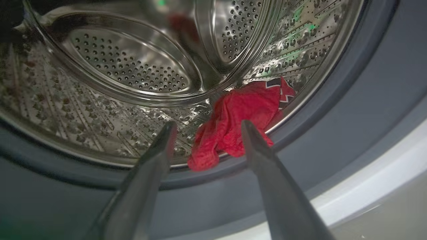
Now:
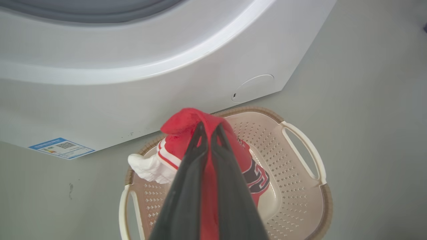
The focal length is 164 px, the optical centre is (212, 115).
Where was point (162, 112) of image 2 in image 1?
out of view
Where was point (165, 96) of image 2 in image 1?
out of view
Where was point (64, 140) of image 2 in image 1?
out of view
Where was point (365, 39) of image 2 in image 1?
out of view
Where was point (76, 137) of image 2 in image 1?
out of view
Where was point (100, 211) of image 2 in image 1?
out of view
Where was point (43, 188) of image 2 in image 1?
out of view
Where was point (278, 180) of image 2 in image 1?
out of view
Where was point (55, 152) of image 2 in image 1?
out of view
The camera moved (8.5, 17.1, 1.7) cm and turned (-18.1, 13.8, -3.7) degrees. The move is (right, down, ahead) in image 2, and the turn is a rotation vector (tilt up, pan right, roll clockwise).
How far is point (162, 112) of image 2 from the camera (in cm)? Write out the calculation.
Same point in image 1: out of view, so can't triangulate
Estimated depth ≈ 34.9 cm
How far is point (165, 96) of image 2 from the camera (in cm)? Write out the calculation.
Same point in image 1: out of view, so can't triangulate
Estimated depth ≈ 30.7 cm
